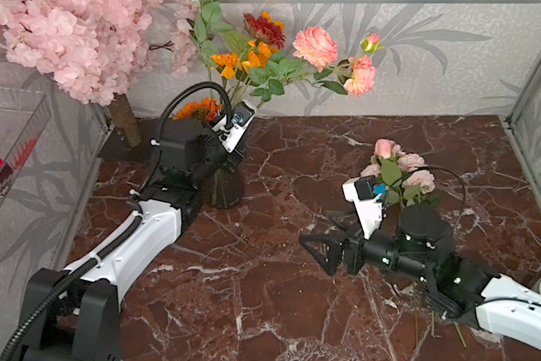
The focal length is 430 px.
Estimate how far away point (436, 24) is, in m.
1.053
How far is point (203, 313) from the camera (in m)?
0.884
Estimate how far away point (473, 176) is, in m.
1.108
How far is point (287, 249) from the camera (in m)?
0.973
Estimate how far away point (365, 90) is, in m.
0.746
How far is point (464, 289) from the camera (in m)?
0.578
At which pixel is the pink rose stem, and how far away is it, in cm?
(384, 147), 104.7 cm
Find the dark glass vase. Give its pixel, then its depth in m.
(224, 189), 1.007 m
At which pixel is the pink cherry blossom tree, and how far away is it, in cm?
(95, 8), 80.8 cm
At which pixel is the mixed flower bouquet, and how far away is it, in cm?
(253, 61), 80.8 cm
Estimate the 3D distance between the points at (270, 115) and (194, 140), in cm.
60.9
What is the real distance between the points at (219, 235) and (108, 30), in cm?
50.1
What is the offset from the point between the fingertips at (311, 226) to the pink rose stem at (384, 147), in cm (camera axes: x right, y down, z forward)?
19.2, -14.0, 31.5
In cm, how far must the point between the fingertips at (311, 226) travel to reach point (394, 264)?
15.5
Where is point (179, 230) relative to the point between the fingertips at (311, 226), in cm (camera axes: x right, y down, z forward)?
-19.8, -1.1, -10.2
